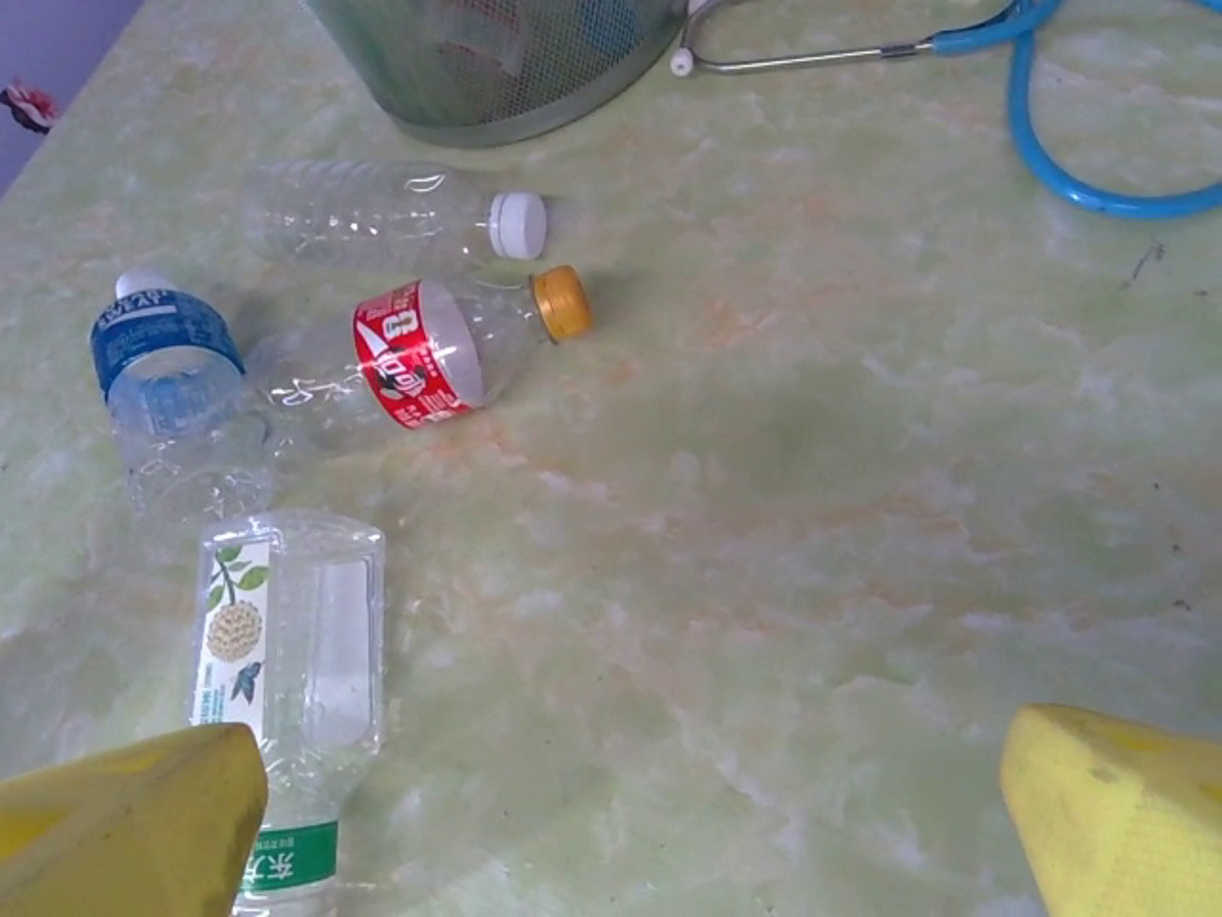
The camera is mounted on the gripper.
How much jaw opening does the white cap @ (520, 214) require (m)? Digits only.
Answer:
0.030
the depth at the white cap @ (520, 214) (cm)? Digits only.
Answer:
35.5
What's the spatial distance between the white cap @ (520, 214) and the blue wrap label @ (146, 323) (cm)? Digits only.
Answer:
18.8
